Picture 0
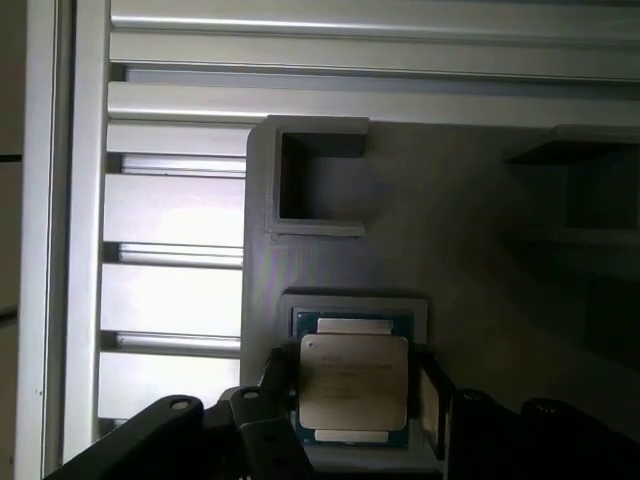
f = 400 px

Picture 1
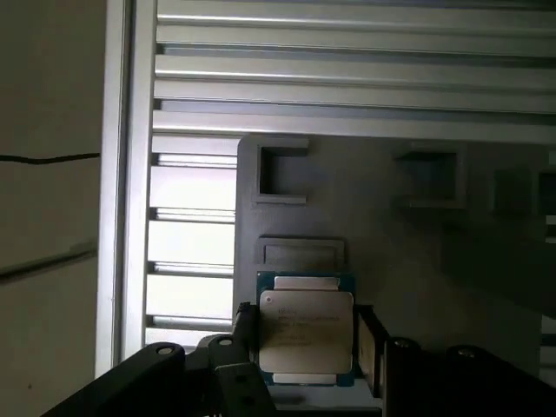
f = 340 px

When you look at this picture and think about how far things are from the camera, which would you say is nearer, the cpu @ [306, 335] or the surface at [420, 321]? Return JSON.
{"value": "cpu @ [306, 335]"}
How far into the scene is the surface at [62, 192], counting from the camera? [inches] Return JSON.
{"value_in": 42.4}
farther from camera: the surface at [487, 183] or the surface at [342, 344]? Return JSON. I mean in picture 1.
{"value": "surface at [487, 183]"}
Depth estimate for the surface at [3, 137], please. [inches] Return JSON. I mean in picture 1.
{"value_in": 42.4}
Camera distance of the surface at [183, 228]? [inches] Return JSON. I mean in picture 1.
{"value_in": 9.8}
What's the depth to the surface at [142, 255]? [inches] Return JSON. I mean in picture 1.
{"value_in": 9.9}
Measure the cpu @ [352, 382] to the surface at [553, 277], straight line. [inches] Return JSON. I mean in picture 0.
{"value_in": 3.7}
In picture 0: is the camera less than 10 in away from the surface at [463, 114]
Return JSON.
{"value": true}
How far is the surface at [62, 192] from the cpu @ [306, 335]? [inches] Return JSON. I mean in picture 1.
{"value_in": 45.8}
